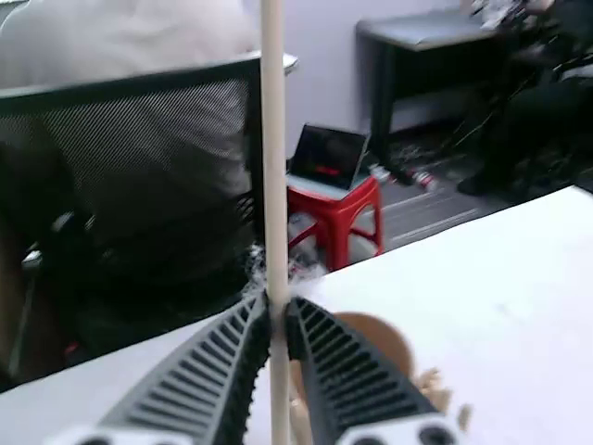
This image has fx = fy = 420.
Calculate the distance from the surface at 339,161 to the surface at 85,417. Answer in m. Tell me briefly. They're about 1.06 metres apart.
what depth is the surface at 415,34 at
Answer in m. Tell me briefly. It's about 1.84 metres away.
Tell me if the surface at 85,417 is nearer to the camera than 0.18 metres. No
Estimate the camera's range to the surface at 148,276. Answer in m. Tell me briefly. Somewhere near 0.82 metres.
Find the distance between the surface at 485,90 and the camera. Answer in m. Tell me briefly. Close to 2.24 metres.
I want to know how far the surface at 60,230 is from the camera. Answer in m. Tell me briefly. 0.74 metres, roughly.
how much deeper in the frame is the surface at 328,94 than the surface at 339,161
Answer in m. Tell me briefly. I'd say 0.85 metres.
